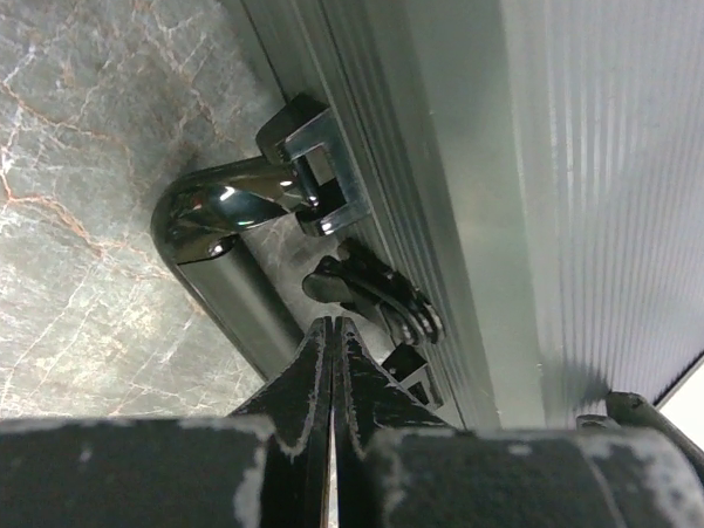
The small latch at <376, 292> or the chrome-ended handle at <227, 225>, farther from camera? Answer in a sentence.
Comparing the chrome-ended handle at <227, 225> and the small latch at <376, 292>, the more distant object is the small latch.
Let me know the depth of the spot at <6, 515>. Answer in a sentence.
The z-distance from the camera to the spot at <6, 515> is 29 mm.
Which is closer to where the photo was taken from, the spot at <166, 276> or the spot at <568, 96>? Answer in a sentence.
The nearer to the camera, of the spot at <166, 276> and the spot at <568, 96>, is the spot at <568, 96>.
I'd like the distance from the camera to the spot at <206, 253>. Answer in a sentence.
From the viewpoint of this photo, the spot at <206, 253> is 158 mm away.
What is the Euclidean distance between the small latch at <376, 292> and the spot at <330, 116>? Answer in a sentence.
A string stretched from the small latch at <376, 292> to the spot at <330, 116> would measure 64 mm.
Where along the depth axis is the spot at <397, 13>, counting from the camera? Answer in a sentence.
The depth of the spot at <397, 13> is 82 mm.
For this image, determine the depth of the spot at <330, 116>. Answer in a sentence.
The distance from the camera to the spot at <330, 116> is 127 mm.
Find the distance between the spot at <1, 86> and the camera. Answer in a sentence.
The range from the camera to the spot at <1, 86> is 126 mm.
